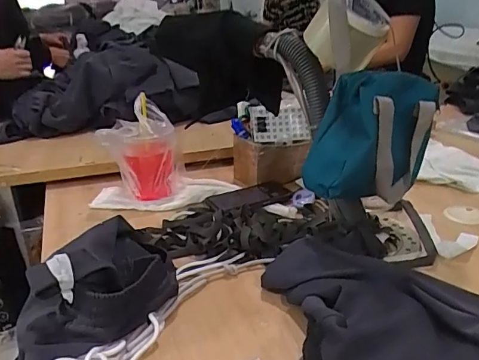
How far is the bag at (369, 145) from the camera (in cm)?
62.5
